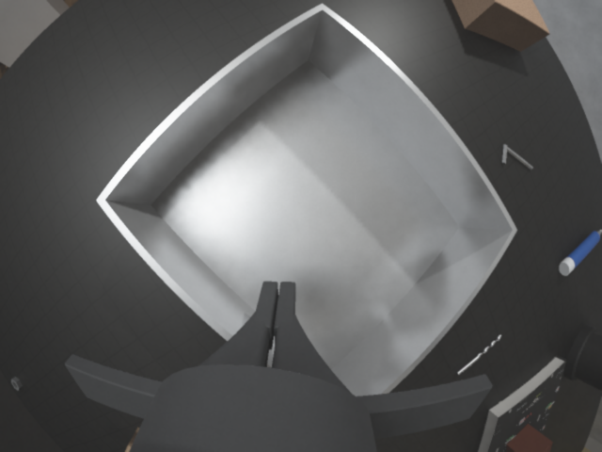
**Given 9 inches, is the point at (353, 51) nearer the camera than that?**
yes

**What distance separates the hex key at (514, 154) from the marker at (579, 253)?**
6 inches

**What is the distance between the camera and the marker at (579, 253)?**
7 inches

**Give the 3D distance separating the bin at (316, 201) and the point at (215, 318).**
3 inches

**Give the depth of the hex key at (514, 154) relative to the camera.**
7 inches

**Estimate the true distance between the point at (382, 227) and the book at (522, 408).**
11 inches

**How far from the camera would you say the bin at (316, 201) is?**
6 inches

